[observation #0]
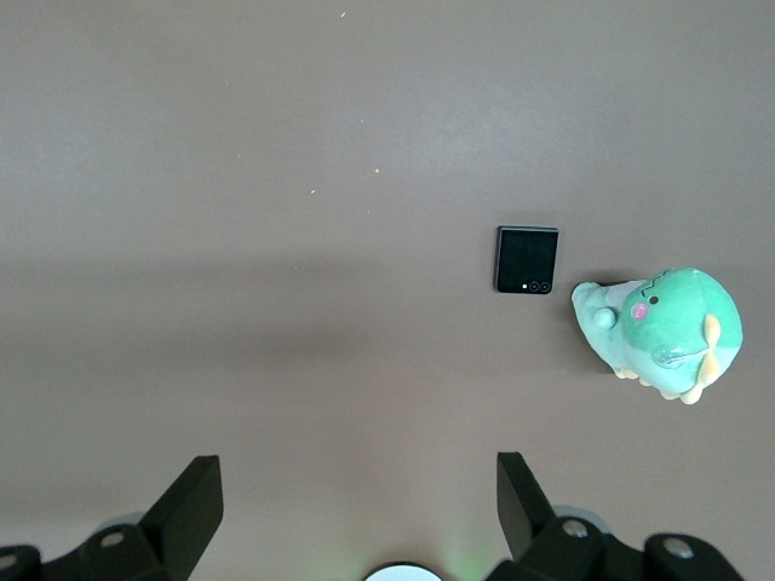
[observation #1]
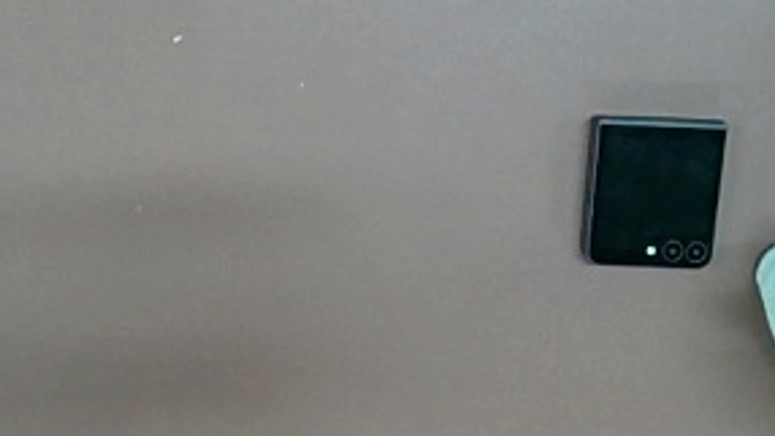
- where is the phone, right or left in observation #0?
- Right.
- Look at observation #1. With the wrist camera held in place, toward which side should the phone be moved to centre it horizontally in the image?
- Left.
